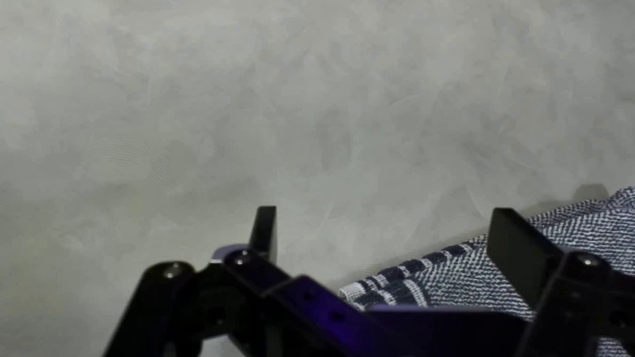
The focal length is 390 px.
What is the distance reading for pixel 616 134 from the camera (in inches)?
16.08

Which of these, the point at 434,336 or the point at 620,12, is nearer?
the point at 434,336

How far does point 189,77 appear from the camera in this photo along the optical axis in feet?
0.85

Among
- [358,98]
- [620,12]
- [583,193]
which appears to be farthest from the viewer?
[620,12]

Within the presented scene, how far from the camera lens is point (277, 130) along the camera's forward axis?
27.2 centimetres

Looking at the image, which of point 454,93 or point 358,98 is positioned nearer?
point 358,98

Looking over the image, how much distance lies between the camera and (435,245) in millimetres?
294

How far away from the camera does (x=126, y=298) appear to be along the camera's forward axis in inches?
8.41

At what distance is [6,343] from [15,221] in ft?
0.20

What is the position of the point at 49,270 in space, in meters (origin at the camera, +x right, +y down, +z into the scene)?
(-0.141, 0.048, 0.205)

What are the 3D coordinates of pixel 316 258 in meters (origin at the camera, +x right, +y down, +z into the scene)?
(0.000, 0.053, 0.258)

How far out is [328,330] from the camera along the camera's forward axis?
0.08 meters

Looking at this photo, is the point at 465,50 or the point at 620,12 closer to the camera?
the point at 465,50

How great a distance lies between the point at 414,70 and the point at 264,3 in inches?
5.29

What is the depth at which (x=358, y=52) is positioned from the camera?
1.036 ft

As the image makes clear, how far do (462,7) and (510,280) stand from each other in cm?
31.4

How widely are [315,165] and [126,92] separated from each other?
130 mm

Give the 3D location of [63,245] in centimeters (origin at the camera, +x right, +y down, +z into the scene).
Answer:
(-13.7, 3.6, 20.9)

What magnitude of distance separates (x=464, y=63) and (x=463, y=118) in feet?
0.19

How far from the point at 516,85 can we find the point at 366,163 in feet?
0.62

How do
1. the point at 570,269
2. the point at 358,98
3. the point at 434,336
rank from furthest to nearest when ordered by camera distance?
the point at 358,98 → the point at 570,269 → the point at 434,336

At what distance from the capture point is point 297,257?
25.4cm

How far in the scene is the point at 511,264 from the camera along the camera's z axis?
0.474 ft
